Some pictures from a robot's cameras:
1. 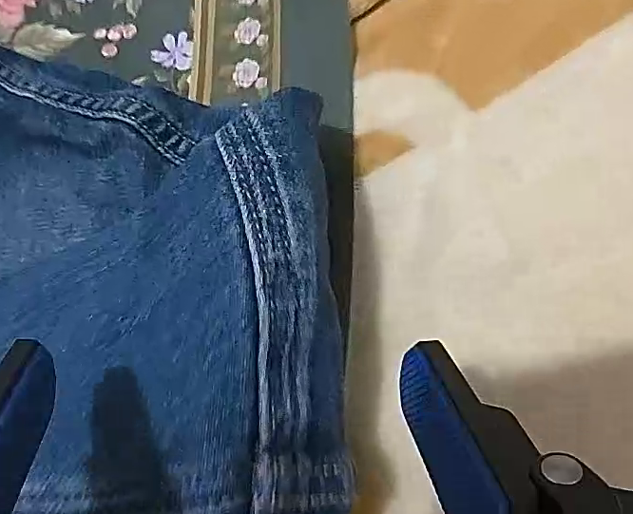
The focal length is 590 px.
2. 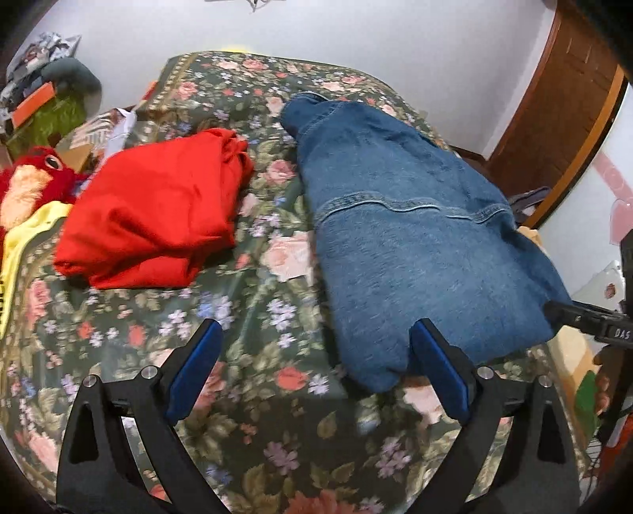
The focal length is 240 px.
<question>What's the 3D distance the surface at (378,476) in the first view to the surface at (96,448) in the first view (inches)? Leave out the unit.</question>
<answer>2.9</answer>
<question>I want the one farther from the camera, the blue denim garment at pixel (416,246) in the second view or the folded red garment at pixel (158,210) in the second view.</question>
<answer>folded red garment</answer>
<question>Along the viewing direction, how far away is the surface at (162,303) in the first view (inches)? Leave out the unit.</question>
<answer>5.1</answer>
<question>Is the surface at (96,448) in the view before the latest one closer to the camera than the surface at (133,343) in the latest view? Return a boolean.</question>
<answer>true</answer>
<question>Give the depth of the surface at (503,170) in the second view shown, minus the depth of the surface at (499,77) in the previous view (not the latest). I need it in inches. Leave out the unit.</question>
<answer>53.6</answer>
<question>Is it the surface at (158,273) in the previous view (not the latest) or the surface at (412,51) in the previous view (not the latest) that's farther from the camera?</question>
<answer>surface at (412,51) in the previous view (not the latest)</answer>
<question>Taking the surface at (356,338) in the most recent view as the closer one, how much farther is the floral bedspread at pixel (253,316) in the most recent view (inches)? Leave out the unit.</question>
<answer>2.9</answer>
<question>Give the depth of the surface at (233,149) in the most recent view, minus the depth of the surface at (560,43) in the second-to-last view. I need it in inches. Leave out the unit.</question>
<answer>4.1</answer>
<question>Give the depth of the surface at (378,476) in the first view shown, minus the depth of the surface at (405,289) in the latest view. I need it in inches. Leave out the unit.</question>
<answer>0.8</answer>
